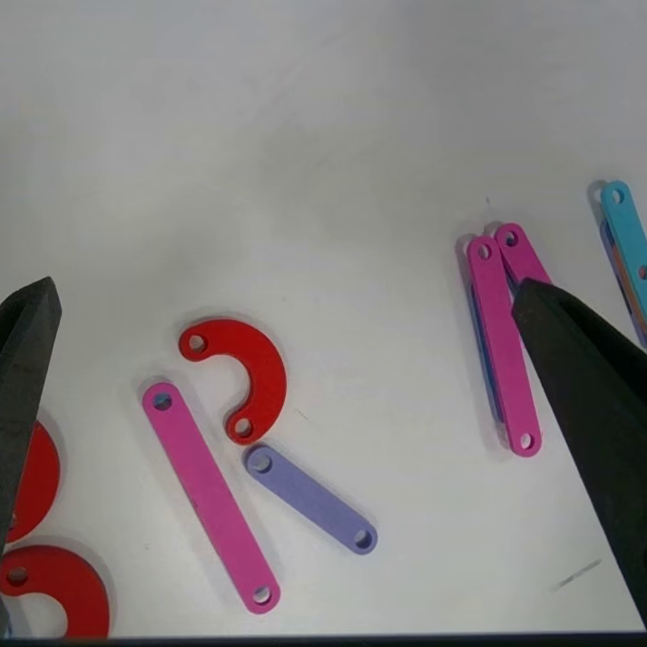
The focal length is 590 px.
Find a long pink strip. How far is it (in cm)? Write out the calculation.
Location: (487, 269)
Edge pixels: (479, 236), (526, 457)
Span in the image = √((526 − 479)² + (457 − 236)²) = 226 px
True span ≈ 13.1 cm
Depth = focal length × true span / span in the image = 590 × 13.1 / 226 = 34.2 cm
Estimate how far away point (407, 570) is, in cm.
32.8
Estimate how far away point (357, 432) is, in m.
0.326
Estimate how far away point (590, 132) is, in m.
0.370
